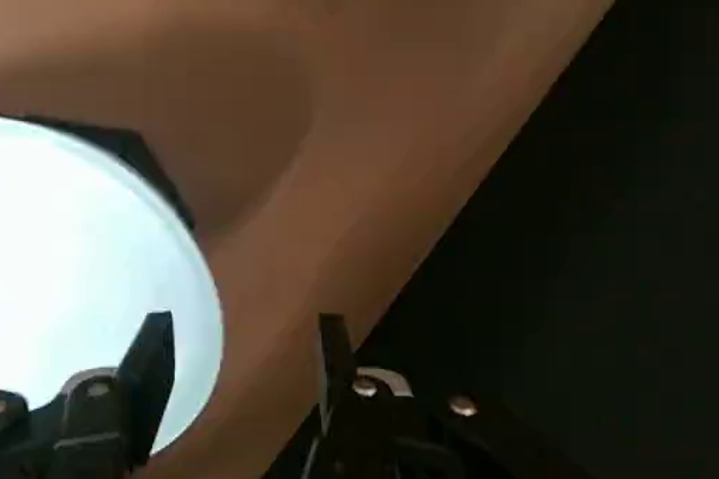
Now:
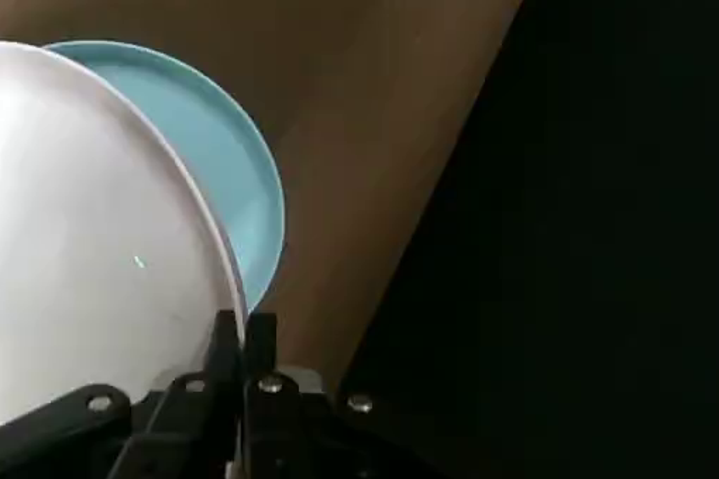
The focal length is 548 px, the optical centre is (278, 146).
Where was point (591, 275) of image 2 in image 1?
[595, 381]
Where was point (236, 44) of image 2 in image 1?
[218, 96]
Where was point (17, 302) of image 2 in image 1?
out of view
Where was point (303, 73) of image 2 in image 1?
[300, 127]
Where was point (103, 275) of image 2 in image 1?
out of view
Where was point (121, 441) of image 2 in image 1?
on the gripper
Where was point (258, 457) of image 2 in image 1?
on the gripper
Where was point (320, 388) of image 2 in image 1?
on the gripper
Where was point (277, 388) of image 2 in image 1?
on the gripper
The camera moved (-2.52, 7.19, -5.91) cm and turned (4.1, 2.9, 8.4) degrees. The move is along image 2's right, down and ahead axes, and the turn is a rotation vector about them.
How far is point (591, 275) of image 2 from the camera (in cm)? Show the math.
Same point in image 1: (595, 381)
Lens distortion: small
Corrected for the turn = (595, 381) rotated by (-4.1, -2.9, -8.4) degrees = (601, 373)
Shift in y = 373 - 275 = 98 px
Pixels from centre = 373 - 146 = 227 px
Depth = (focal length · move down - pixels from centre · move ahead) / shift = (548 · 7.19 - 227 · (-5.91)) / 98 = (3940.12 - (-1341.57)) / 98 = 5281.69 / 98 = 53.9 cm
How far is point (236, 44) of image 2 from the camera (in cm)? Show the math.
Same point in image 1: (218, 96)
Lens distortion: small
Corrected for the turn = (218, 96) rotated by (-4.1, -2.9, -8.4) degrees = (186, 146)
Shift in y = 146 - 44 = 102 px
Pixels from centre = 146 - 146 = 0 px
Depth = (focal length · move down - pixels from centre · move ahead) / shift = (548 · 7.19 - 0 · (-5.91)) / 102 = (3940.12 - 0) / 102 = 3940.12 / 102 = 38.6 cm
